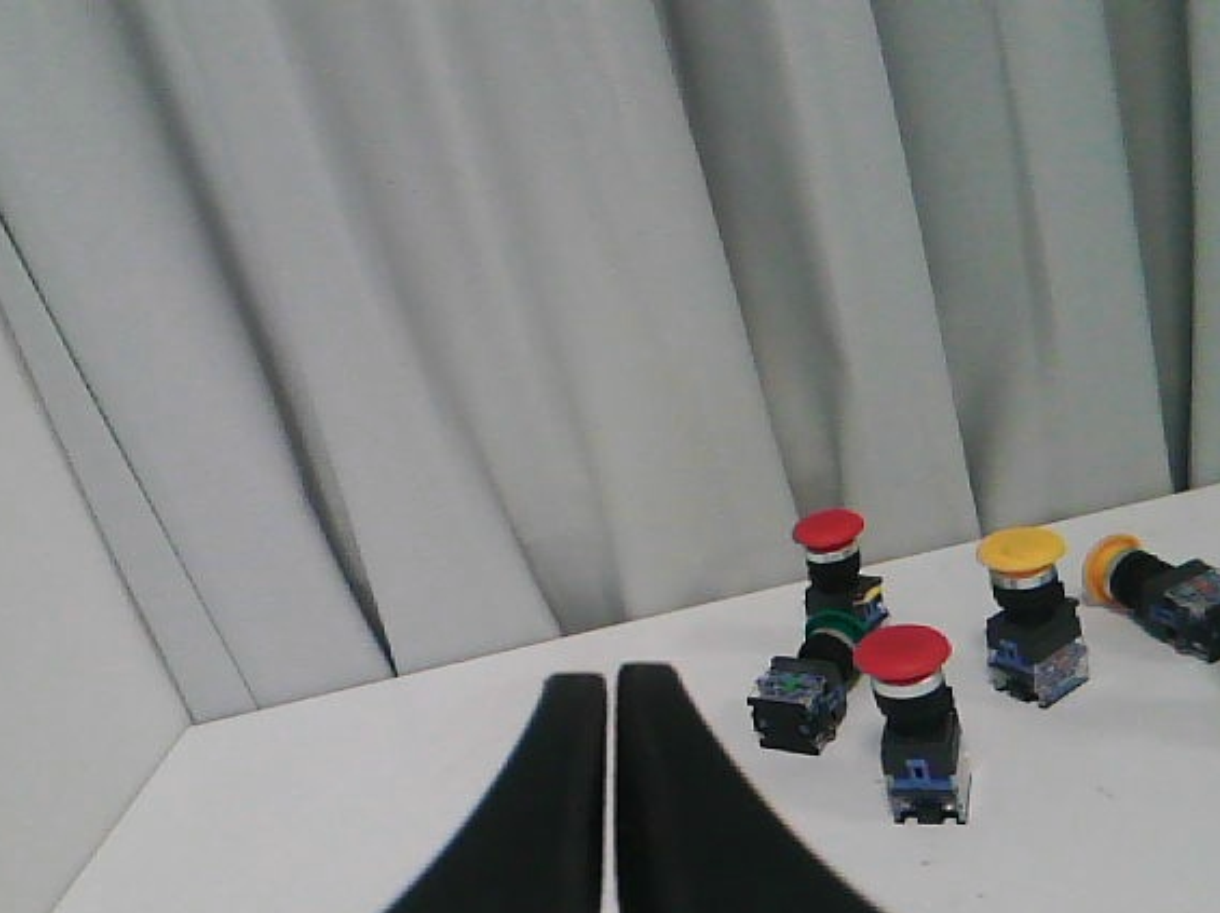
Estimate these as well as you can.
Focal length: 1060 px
**open gripper how much for the red button at pixel 892,652?
1: 3.8 cm 2: 0.9 cm 3: 1.8 cm**
1

**Say the depth of the yellow button at pixel 1028,549.
1: 170.2 cm 2: 318.9 cm 3: 90.9 cm 4: 48.5 cm**
4

